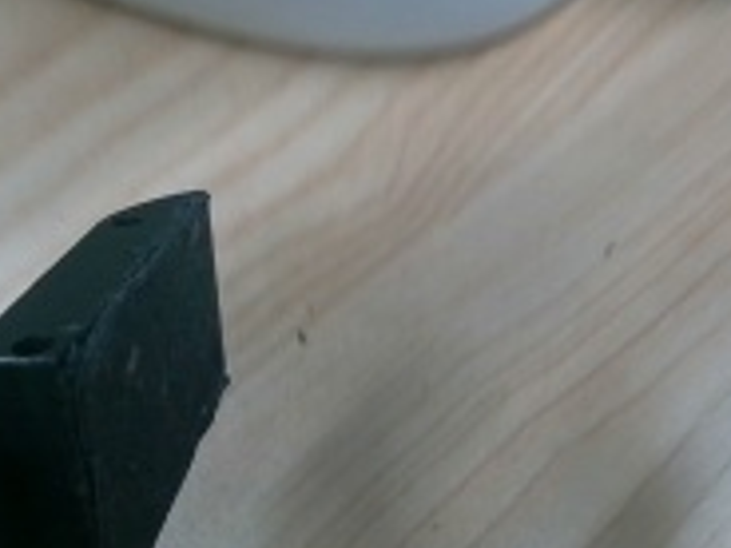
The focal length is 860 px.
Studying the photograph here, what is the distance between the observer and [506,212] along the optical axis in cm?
13.8

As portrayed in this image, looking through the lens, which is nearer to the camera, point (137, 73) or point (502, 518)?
point (502, 518)

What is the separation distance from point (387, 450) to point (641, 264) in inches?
1.96

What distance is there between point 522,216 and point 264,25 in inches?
2.14

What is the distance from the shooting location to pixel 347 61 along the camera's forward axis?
0.500 ft

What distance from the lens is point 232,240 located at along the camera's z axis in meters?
0.137

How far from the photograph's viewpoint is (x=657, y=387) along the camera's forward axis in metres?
0.124

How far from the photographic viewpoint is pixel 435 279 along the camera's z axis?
0.436ft

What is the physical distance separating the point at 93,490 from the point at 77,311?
0.015 m

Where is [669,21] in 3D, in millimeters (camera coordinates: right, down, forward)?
(57, -47, 155)

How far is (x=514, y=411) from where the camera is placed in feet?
0.404

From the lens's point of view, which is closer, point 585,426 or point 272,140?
point 585,426

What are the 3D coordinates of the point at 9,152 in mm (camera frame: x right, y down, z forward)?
(-57, -20, 146)

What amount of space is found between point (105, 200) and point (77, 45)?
3.3 cm

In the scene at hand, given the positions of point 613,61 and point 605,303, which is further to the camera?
point 613,61

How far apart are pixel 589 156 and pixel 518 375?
0.041m

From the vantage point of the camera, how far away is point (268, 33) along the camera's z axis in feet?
0.489

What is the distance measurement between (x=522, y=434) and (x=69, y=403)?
6.9 cm

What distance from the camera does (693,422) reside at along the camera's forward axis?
0.121 meters

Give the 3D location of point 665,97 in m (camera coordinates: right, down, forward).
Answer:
(0.053, -0.031, 0.148)

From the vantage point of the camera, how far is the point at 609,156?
142mm
